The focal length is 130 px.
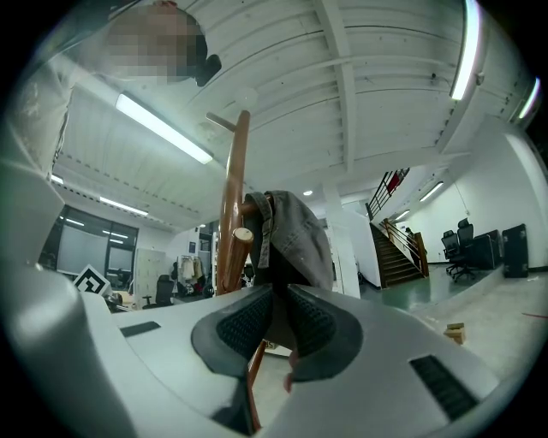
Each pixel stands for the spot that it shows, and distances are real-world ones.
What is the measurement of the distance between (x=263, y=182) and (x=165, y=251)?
4.288m

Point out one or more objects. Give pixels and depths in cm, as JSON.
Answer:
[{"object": "garment", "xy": [295, 231], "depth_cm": 16.2}]

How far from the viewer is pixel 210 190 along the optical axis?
2.558m

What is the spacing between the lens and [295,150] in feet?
5.918

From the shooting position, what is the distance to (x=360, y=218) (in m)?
3.511

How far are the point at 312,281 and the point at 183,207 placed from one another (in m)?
3.985

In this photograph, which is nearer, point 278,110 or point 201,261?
point 278,110

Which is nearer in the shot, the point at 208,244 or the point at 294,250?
the point at 294,250

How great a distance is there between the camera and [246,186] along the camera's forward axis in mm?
2488

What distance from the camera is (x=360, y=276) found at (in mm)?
4137

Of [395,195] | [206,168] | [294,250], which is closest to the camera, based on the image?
[294,250]

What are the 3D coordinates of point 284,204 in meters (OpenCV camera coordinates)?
(0.012, -0.026, 0.199)

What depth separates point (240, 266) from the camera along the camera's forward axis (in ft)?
0.376

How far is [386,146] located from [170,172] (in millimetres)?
3784

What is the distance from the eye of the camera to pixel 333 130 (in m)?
1.467

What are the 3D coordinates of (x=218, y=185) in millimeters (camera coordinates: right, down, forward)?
(-1175, -736, 2426)

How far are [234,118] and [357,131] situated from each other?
164.4 cm

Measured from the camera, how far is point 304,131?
148.9 centimetres
